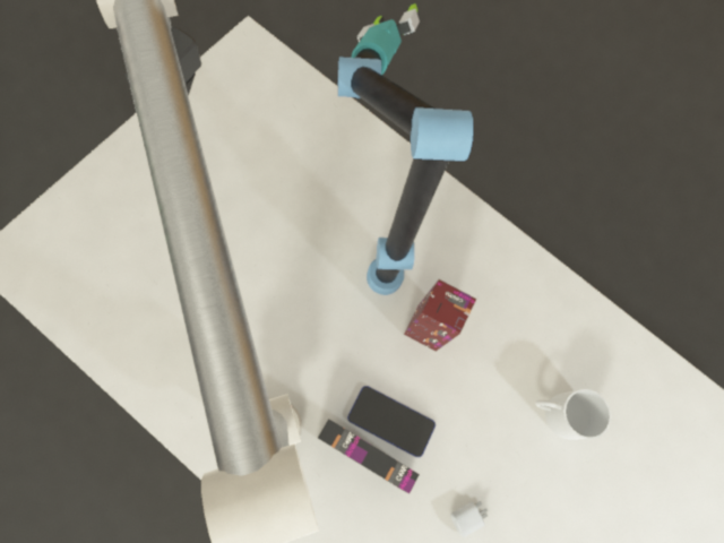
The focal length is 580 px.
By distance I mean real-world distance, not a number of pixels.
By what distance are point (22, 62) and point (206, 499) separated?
1.94m

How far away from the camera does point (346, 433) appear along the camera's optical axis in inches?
38.94

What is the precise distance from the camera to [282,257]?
116.1cm

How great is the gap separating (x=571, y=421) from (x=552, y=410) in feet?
0.20

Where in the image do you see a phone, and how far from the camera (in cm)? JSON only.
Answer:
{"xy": [391, 421], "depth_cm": 108.1}

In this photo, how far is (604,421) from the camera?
1053 mm

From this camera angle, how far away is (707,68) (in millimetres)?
2142

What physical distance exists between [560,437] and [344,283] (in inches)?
20.00

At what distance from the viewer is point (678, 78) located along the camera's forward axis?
2118 millimetres

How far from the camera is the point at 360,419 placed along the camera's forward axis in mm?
1077

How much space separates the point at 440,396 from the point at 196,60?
727 mm

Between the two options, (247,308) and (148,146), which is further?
(247,308)

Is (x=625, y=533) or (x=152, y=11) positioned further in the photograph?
(x=625, y=533)

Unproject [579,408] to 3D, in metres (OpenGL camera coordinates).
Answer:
(0.420, -0.265, -1.122)

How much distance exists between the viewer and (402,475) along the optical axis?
0.98 metres

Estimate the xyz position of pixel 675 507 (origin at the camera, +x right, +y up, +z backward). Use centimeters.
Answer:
(58.8, -44.1, -108.9)

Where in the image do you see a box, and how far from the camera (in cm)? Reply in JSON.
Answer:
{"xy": [368, 456], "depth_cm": 98.2}

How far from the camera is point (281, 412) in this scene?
917 mm

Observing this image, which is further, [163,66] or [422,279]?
[422,279]
